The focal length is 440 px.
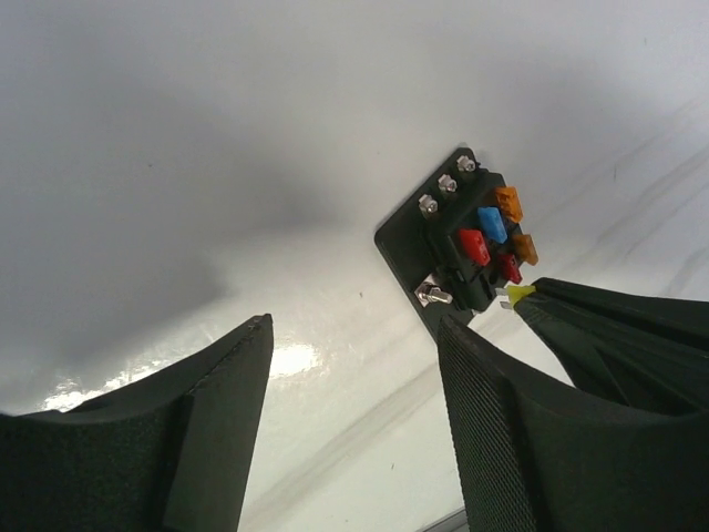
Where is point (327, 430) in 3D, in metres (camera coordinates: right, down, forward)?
(-0.013, 0.077, 0.206)

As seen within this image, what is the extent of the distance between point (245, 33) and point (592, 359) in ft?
0.58

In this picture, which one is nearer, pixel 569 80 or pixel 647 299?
pixel 647 299

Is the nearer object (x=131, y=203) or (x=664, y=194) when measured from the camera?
(x=131, y=203)

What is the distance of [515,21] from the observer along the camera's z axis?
0.720ft

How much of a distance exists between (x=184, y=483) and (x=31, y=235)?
0.295 feet

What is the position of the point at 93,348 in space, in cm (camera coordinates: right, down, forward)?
(-8.4, 2.6, 13.8)

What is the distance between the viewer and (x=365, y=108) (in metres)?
0.18

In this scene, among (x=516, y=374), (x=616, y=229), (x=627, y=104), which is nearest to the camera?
(x=516, y=374)

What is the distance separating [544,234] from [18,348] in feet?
0.90

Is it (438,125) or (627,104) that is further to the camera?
(627,104)

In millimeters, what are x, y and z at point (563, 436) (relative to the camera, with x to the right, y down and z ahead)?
(30, 24, 61)

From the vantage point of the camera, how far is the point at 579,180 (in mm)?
291

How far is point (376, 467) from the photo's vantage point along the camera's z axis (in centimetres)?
23.3

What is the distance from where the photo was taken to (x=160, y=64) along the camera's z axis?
5.18 inches

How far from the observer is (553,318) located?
17.5 cm

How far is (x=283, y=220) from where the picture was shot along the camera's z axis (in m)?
0.17

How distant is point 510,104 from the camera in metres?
0.23

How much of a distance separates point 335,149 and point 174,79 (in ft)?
0.21

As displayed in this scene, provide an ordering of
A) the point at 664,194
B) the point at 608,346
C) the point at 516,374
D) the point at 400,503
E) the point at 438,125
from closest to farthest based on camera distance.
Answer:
the point at 516,374 < the point at 608,346 < the point at 438,125 < the point at 400,503 < the point at 664,194

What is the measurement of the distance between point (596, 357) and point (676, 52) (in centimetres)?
30.4

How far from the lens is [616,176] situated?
0.32 metres

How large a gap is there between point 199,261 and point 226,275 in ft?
0.04
